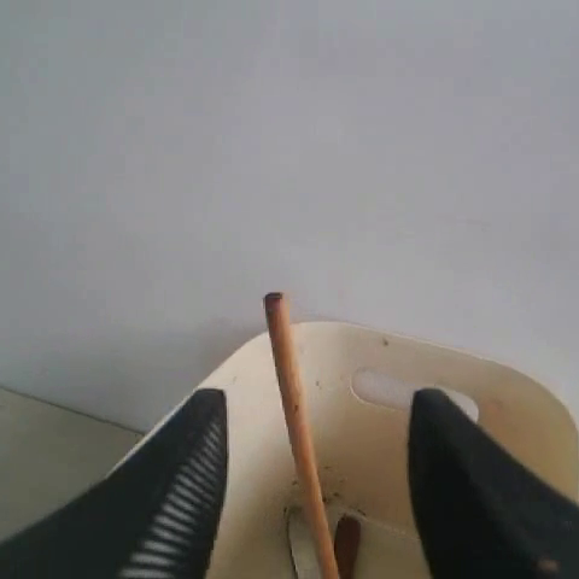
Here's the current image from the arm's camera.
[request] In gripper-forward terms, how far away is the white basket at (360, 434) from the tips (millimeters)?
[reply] approx. 216 millimeters
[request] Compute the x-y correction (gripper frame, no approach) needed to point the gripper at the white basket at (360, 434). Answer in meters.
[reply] 0.029 meters to the right and 0.159 meters down
